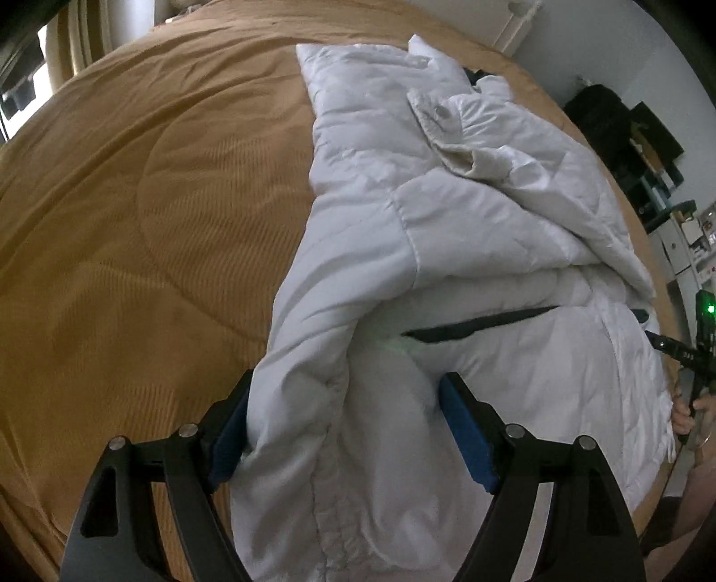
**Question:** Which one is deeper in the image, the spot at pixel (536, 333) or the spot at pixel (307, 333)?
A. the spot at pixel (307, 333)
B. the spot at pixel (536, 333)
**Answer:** B

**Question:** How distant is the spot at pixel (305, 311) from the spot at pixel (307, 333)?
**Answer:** 0.9cm

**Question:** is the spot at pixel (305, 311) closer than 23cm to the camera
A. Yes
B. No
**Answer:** A

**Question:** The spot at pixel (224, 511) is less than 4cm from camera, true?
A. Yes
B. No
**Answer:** B

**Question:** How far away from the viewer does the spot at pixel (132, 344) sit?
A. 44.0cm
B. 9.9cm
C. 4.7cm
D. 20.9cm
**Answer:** B

